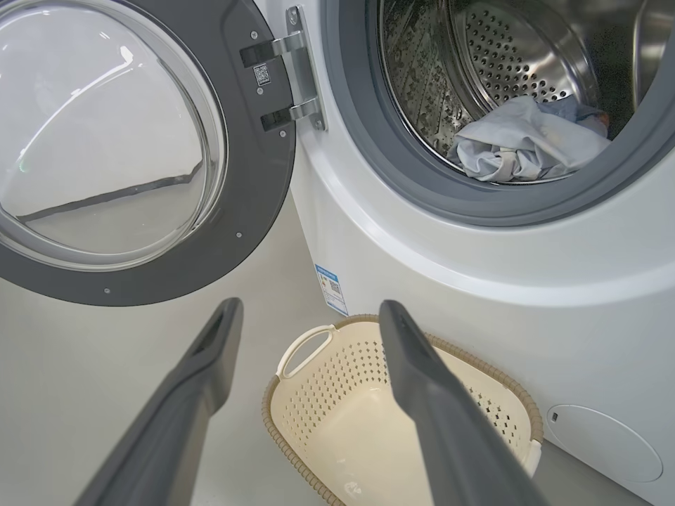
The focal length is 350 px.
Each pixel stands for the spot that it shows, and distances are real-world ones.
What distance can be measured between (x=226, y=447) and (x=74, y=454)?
0.288 meters

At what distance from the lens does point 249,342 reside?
0.656 meters

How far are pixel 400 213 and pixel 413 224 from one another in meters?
0.020

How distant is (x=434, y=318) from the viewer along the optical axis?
0.442 meters

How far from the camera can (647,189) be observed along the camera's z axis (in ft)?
0.785

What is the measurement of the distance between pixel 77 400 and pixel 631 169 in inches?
34.10

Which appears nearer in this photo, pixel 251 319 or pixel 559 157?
pixel 559 157

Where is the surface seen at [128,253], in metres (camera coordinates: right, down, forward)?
(-0.240, 0.001, 0.371)

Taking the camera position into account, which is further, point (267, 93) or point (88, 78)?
point (267, 93)

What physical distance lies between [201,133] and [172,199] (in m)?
0.082

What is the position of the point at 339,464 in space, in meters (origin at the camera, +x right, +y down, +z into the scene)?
(0.004, 0.286, 0.461)

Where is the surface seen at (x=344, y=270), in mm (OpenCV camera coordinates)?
(11, 28, 557)

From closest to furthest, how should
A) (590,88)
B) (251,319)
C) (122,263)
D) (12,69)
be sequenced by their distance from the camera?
(12,69)
(122,263)
(590,88)
(251,319)

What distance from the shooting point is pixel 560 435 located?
0.389 meters

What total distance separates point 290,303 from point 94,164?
478 millimetres

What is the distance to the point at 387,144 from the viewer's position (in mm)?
403

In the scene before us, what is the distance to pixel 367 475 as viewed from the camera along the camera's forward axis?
446 millimetres

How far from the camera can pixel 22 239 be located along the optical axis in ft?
1.045

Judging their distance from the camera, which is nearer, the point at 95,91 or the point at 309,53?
the point at 95,91

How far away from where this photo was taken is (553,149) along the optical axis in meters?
0.344

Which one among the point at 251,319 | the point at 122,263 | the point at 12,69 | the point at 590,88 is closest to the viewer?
the point at 12,69

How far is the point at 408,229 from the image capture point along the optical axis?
419 millimetres

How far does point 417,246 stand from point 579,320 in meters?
0.172
